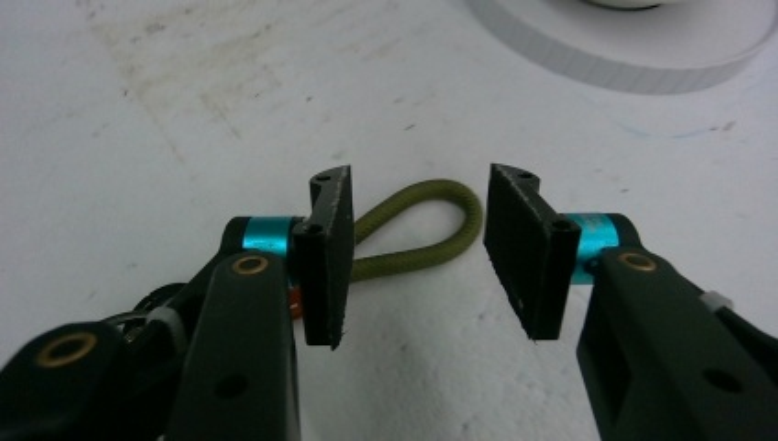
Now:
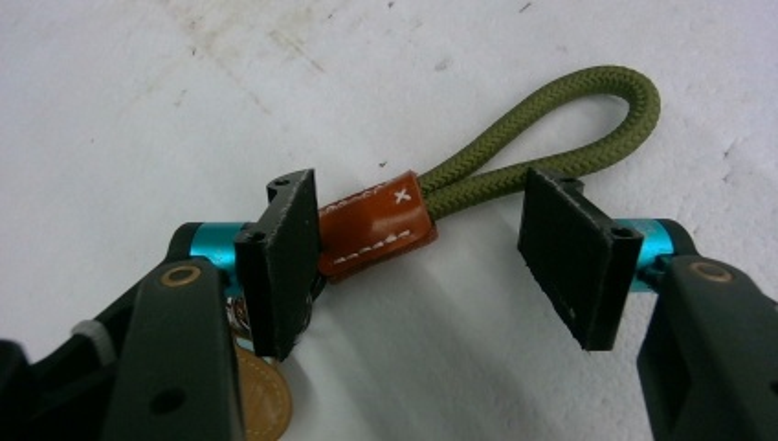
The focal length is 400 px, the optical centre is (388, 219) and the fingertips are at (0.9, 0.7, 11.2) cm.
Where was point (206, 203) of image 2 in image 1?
[98, 228]
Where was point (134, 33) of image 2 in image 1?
[70, 63]
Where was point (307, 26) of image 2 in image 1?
[235, 98]
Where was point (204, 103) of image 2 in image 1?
[122, 140]
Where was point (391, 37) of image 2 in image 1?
[303, 124]
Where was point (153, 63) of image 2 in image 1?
[81, 93]
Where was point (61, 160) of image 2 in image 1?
out of view
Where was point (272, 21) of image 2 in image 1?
[205, 86]
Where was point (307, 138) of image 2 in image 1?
[211, 190]
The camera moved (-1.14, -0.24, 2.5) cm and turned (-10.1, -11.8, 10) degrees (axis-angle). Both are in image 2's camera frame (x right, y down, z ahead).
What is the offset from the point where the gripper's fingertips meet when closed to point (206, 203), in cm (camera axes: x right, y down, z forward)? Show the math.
Same point in image 1: (98, 228)
Lens distortion: small
Without the rotation = (98, 228) rotated by (10.1, 11.8, -10) degrees = (208, 198)
Disparity in y = 198 - 203 = -5 px, too small to triangulate
Depth by eye ≈ 12.9 cm
Right of the camera = (x - centre x) · depth / focal length = (206 - 388) · 12.9 / 400 = -5.9 cm
Down from the camera = (y - centre y) · depth / focal length = (203 - 219) · 12.9 / 400 = -0.5 cm
From the fingertips = (right, down, depth) - fingertips = (-5.9, -0.5, 12.9) - (0.9, 0.7, 11.2) = (-6.8, -1.2, 1.7) cm
Would the fingertips close on that exact spot? no
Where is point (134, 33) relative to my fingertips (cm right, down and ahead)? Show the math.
Same point in image 1: (70, 63)
Lens distortion: small
Without the rotation = (70, 63) rotated by (10.1, 11.8, -10) degrees = (145, 53)
Disparity in y = 53 - 33 = 20 px
Pixels from centre = 53 - 219 = -166 px
Depth = (focal length · move down - pixels from centre · move ahead) / disparity = (400 · (-0.24) - (-166) · 2.5) / 20 = (-96 - (-415)) / 20 = 319 / 20 = 15.9 cm
Right of the camera = (x - centre x) · depth / focal length = (134 - 388) · 15.9 / 400 = -10.1 cm
Down from the camera = (y - centre y) · depth / focal length = (33 - 219) · 15.9 / 400 = -7.4 cm
From the fingertips = (right, down, depth) - fingertips = (-10.1, -7.4, 15.9) - (0.9, 0.7, 11.2) = (-11.0, -8.1, 4.7) cm
Would the fingertips close on that exact spot? no
